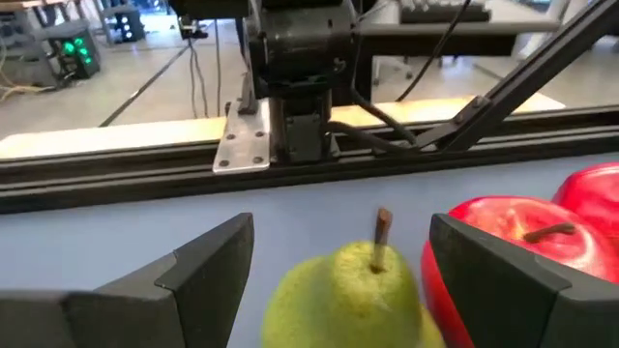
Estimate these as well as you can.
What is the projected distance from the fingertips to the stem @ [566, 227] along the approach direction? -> 2.1 centimetres
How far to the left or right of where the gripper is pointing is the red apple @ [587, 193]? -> right by 12.9 centimetres
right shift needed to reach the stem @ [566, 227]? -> yes
